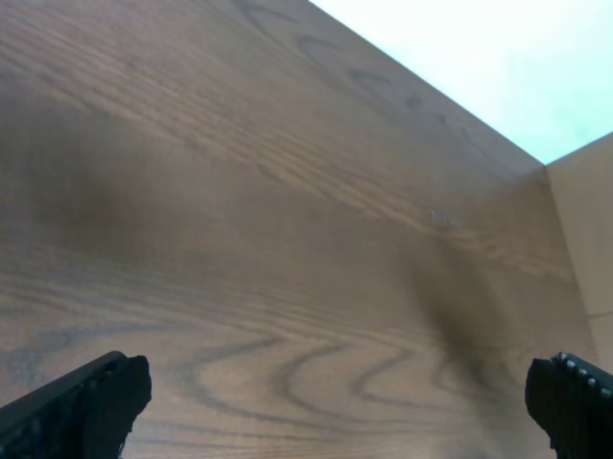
Compare the spot at pixel <561, 203> with the spot at pixel <588, 439>: which one is closer to the camera?
=> the spot at pixel <588, 439>
Does the spot at pixel <118, 111> lie farther from the camera than the spot at pixel <489, 423>?
=> no
So how far is the spot at pixel <561, 203> from the spot at pixel <489, 423>? Round it.
=> 27 inches
So how far away from us is the spot at pixel <350, 165> in this picture? Round it.
=> 23 inches
Measure how far the spot at pixel <350, 165> and the spot at pixel <91, 403> are from each other. Round it.
=> 20 inches
Which of the two, the spot at pixel <528, 196> or the spot at pixel <91, 403>, is further from the camera?
=> the spot at pixel <528, 196>
How far is the spot at pixel <118, 111> away from the spot at pixel <588, 439>? Round it.
=> 17 inches
